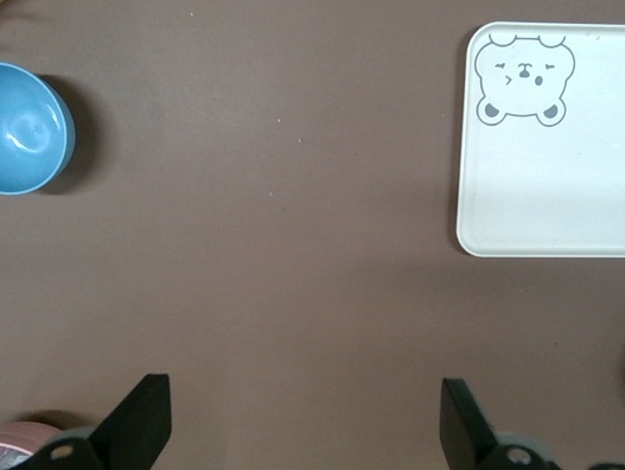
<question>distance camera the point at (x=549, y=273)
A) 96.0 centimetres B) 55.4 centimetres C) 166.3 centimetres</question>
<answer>B</answer>
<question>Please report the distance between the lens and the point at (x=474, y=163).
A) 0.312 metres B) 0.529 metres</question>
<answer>B</answer>
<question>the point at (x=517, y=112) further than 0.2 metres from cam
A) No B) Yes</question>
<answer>B</answer>
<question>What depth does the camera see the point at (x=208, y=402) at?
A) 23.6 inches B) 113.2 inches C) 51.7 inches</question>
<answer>A</answer>
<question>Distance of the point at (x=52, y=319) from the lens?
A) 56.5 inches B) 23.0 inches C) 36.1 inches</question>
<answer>B</answer>
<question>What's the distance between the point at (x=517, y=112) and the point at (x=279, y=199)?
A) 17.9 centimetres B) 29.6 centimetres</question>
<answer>B</answer>
